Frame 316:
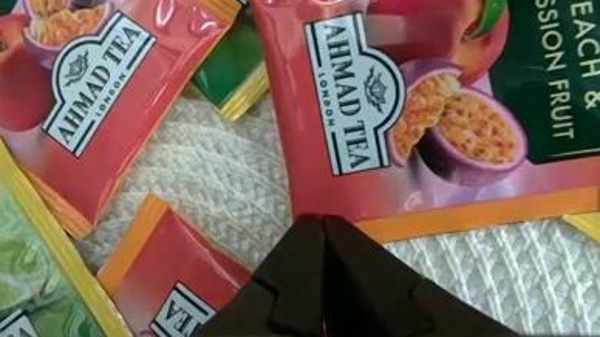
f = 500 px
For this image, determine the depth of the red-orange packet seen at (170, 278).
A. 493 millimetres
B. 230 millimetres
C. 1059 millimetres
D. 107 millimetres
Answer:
D.
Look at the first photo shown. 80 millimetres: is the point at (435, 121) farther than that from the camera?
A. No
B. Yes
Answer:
B.
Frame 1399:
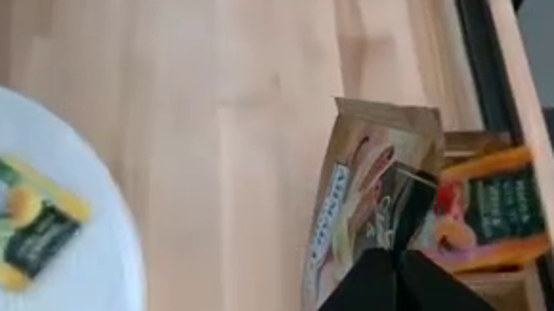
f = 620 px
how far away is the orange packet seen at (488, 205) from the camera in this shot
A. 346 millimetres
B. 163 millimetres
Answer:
A.
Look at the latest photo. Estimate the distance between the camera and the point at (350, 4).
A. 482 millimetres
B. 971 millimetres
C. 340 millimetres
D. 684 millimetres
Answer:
A.
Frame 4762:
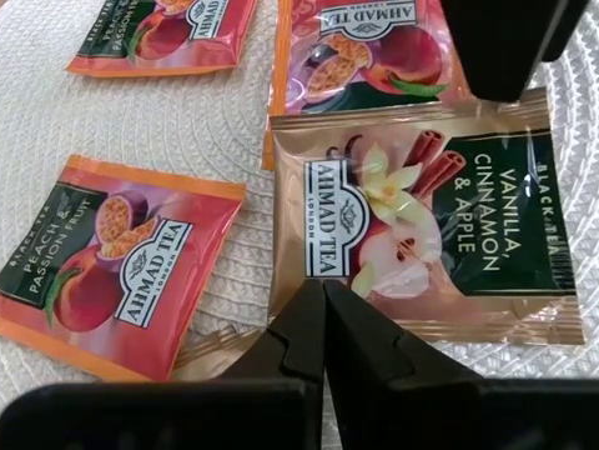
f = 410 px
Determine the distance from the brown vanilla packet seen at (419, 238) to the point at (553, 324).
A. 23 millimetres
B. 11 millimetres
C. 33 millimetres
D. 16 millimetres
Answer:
C.
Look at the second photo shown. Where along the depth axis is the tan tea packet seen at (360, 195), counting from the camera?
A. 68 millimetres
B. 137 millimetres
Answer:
B.
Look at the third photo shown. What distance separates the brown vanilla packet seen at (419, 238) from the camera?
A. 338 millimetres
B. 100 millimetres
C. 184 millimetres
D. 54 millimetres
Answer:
B.
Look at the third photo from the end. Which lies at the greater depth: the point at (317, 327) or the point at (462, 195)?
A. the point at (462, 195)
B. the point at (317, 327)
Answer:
A.
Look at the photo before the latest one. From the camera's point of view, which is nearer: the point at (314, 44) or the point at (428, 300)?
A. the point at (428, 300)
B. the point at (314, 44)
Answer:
A.
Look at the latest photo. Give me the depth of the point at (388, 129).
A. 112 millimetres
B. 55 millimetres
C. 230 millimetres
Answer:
A.
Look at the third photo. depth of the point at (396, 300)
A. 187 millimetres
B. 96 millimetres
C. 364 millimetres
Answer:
B.
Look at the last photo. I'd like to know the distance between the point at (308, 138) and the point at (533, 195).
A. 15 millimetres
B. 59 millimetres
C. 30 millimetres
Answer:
B.
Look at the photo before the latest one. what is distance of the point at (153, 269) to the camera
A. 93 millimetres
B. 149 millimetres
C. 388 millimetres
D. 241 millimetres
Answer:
C.
